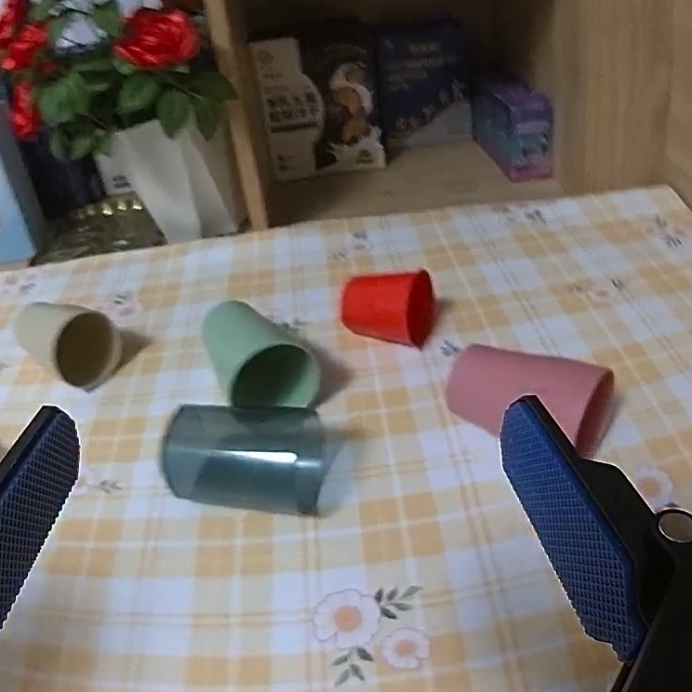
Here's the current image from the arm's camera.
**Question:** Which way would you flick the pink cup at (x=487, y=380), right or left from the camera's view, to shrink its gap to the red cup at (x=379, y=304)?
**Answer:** left

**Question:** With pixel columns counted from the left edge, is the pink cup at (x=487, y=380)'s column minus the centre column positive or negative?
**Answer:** positive

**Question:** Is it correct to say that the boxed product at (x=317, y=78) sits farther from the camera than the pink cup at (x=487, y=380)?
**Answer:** yes

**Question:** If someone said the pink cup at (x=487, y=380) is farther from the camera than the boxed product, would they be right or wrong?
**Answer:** wrong

